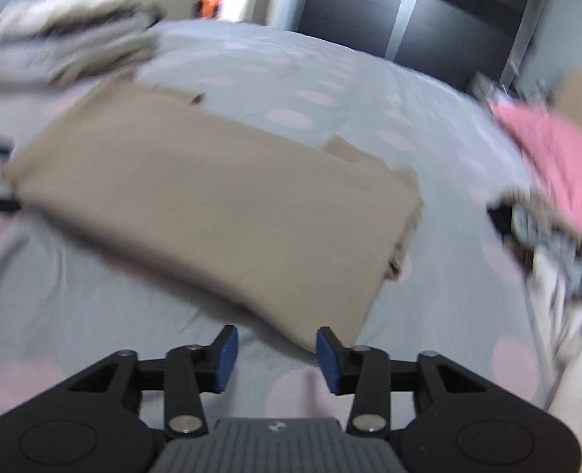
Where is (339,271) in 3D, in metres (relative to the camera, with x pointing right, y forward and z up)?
(0.033, 0.215, -0.024)

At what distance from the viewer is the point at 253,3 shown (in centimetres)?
300.9

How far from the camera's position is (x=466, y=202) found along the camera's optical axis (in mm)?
396

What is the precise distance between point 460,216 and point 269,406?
33.4cm

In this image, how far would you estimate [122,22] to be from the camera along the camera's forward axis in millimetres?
457

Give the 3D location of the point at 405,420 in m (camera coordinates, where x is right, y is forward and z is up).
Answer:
(0.069, 0.154, -0.108)

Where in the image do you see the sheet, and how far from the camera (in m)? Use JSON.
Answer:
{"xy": [95, 311], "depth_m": 0.164}

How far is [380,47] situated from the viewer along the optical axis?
6.537 ft

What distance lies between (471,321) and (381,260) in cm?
10.8

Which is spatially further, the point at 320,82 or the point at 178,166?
the point at 320,82

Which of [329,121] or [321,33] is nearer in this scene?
[329,121]

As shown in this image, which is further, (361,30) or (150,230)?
(361,30)

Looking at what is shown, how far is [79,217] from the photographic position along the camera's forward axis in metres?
0.193

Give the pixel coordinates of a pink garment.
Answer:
(567, 165)

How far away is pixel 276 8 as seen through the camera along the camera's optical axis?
77.98 inches

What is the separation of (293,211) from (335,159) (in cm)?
9.3

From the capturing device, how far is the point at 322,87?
609 millimetres

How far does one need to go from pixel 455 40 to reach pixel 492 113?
119.1 centimetres

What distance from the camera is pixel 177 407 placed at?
0.190 feet
